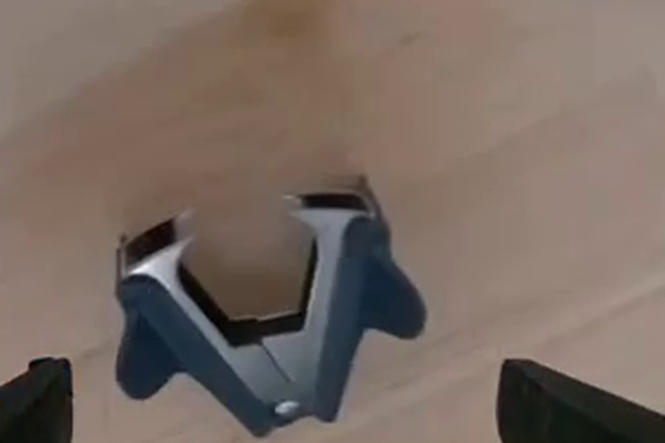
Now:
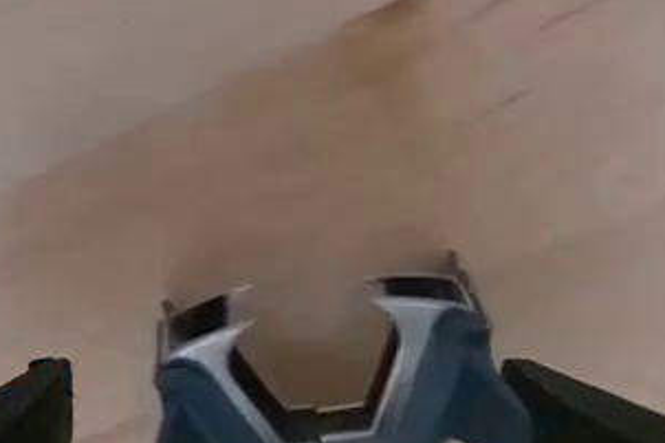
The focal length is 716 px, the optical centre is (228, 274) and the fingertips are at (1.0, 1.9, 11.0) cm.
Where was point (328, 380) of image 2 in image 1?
[264, 290]
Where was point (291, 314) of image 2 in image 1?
[229, 234]
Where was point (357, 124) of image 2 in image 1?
[274, 70]
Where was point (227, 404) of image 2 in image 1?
[181, 314]
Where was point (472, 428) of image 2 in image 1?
[384, 316]
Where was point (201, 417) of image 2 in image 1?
[158, 324]
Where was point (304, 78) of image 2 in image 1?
[226, 34]
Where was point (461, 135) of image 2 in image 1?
[363, 75]
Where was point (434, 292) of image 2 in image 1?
[343, 203]
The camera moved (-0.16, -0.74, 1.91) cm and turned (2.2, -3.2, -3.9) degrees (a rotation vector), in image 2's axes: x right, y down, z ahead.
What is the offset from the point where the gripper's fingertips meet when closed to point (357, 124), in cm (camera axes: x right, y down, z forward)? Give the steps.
In image 1: (274, 70)
Lens distortion: small
With the camera's turn undone = (274, 70) rotated by (-2.2, 3.2, 3.9) degrees = (326, 103)
Disparity in x = 326 - 357 = -31 px
Pixels from centre = 326 - 228 = 98 px
Depth = (focal length * move right - pixels from centre * move ahead) / disparity = (716 * (-0.16) - 98 * 1.91) / (-31) = (-114.56 - 187.18) / (-31) = -301.74 / (-31) = 9.7 cm
Right of the camera = (x - centre x) * depth / focal length = (357 - 228) * 9.7 / 716 = 1.7 cm
Down from the camera = (y - centre y) * depth / focal length = (124 - 274) * 9.7 / 716 = -2.0 cm
Offset = (right, down, depth) - fingertips = (1.7, -2.0, 9.7) - (1.0, 1.9, 11.0) = (0.7, -3.9, -1.3) cm
Between the fingers? no
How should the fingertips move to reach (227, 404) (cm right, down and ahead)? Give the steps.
In image 1: (181, 314)
Lens distortion: small
With the camera's turn undone = (181, 314) rotated by (-2.2, 3.2, 3.9) degrees = (217, 340)
Disparity in y = 340 - 404 = -64 px
Pixels from centre = 340 - 274 = 66 px
Depth = (focal length * move down - pixels from centre * move ahead) / disparity = (716 * (-0.74) - 66 * 1.91) / (-64) = (-529.84 - 126.06) / (-64) = -655.9 / (-64) = 10.2 cm
Right of the camera = (x - centre x) * depth / focal length = (227 - 228) * 10.2 / 716 = 0.0 cm
Down from the camera = (y - centre y) * depth / focal length = (404 - 274) * 10.2 / 716 = 1.9 cm
Offset = (right, down, depth) - fingertips = (0.0, 1.9, 10.2) - (1.0, 1.9, 11.0) = (-1.0, 0.0, -0.8) cm
Between the fingers? yes
